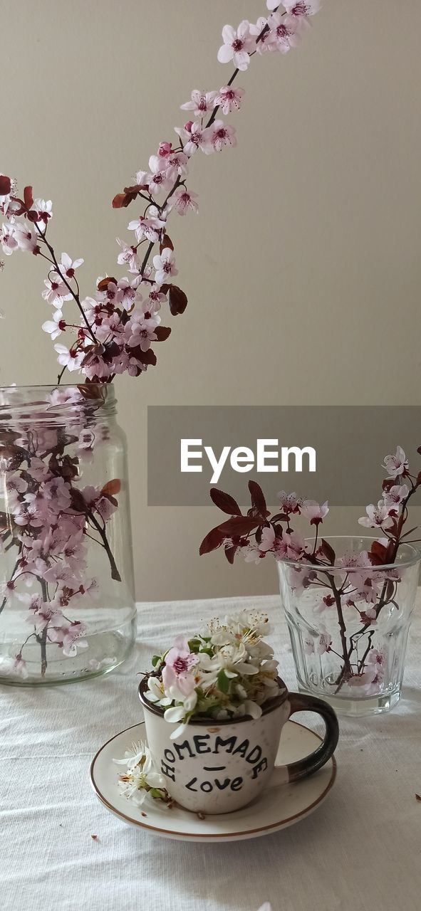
Prompt: Estimate depth: the ceramic mug. (in cm)
Response: about 57.1 cm

Prompt: Measure the ceramic mug seen at (x=231, y=752) to the mug rim seen at (x=218, y=722), straight line. (in cm)
Response: about 1.9 cm

Prompt: How do the surface at (x=108, y=542) and the surface at (x=230, y=705) compare, which is closer to the camera?
Response: the surface at (x=230, y=705)

Prompt: Distance of the white saucer from the lens? (in cm)
Response: about 57.5 cm

Prompt: Find the depth of the mug rim seen at (x=218, y=722). (in cm)
Response: about 56.6 cm

Prompt: Which is farther from the spot the photo was taken from, the white flower seen at (x=139, y=774) or the surface at (x=43, y=514)?
Response: the surface at (x=43, y=514)

Prompt: So how far away from us is the mug handle in this picture? (in cm)
Response: about 60.9 cm

